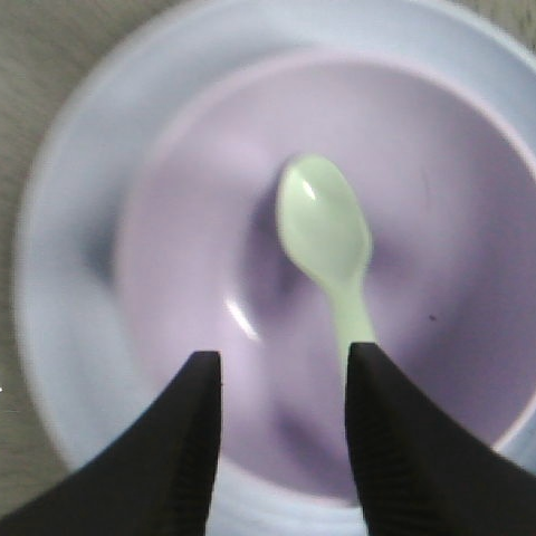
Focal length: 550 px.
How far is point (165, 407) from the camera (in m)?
0.091
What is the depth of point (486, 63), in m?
0.196
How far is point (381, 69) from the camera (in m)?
0.169
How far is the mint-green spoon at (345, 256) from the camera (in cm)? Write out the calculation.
Physical size: about 2.7 cm
Edges: (306, 274), (372, 245)
Apparent size = sqrt((372 - 306)^2 + (274 - 245)^2) = 72 px
Depth = focal length * physical size / apparent size = 550 * 2.7 / 72 = 20.6 cm
